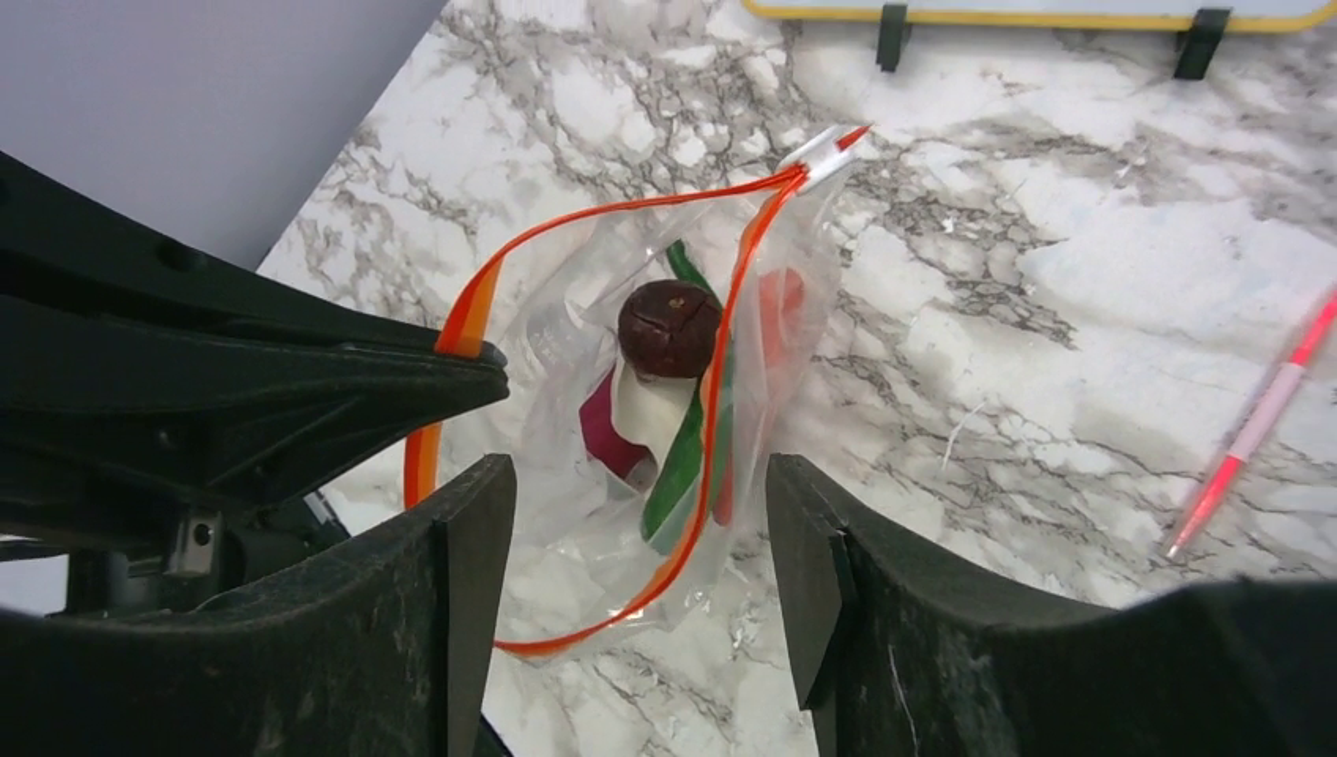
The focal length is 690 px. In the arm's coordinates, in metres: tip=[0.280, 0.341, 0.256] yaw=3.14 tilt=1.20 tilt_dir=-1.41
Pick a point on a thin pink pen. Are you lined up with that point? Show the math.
Thin pink pen: pixel (1265, 413)
Going straight down, the gripper lands at: (831, 534)
Error right in the image ≈ 0.197 m
Error up in the image ≈ 0.044 m
Image right, in the arm's axes = (cos(yaw), sin(yaw)) = (cos(3.14), sin(3.14)) = (-1.000, 0.002)
Image up, in the arm's axes = (-sin(yaw), cos(yaw)) = (-0.002, -1.000)
Move = error right × image right + error up × image up = 0.197 × (-1.000, 0.002) + 0.044 × (-0.002, -1.000) = (-0.197, -0.044) m
Goal = tip + move = (0.280, 0.341) + (-0.197, -0.044) = (0.083, 0.297) m
Length of the move = √((-0.197)² + (-0.044)²) = 0.202 m
Lined up (within 0.02 m)? 0.202 ≥ 0.02, so no
